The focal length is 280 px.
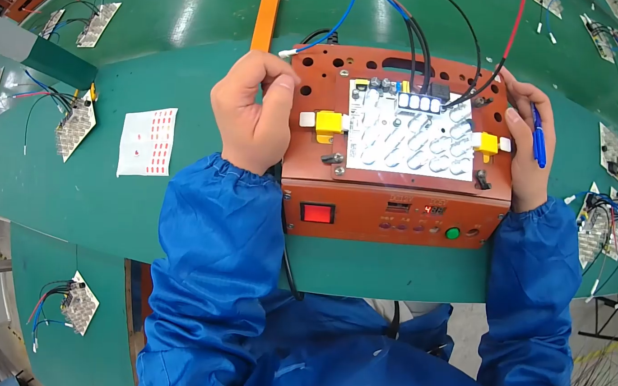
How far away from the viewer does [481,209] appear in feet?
0.838

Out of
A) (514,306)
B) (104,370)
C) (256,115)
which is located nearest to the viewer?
(256,115)

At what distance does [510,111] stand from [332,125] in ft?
0.608

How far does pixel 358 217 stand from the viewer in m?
0.290

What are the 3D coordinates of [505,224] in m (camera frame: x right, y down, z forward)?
(0.239, 0.032, 0.273)

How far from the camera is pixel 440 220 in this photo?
0.912 ft

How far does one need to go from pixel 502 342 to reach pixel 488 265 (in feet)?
0.400

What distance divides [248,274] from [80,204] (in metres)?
0.372

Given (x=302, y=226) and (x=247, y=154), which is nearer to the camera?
(x=247, y=154)

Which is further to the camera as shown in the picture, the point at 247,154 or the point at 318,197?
the point at 318,197

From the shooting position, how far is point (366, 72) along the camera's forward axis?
10.53 inches

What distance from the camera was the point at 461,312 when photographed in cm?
102.9

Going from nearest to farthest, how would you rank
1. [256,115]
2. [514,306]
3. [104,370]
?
[256,115] < [514,306] < [104,370]

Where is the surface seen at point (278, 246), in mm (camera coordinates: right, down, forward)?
(-32, 56, 288)

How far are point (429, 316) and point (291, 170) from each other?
44.2 centimetres

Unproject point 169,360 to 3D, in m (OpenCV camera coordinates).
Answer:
(-0.150, 0.179, 0.231)

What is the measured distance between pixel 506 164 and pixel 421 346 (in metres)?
0.371

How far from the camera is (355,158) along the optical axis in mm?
250

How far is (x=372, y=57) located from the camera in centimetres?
26.7

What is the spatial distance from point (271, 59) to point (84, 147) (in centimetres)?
41.4

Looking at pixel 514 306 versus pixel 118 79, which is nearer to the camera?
pixel 514 306

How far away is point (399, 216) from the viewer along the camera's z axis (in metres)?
0.283

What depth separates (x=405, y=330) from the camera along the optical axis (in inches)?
18.33
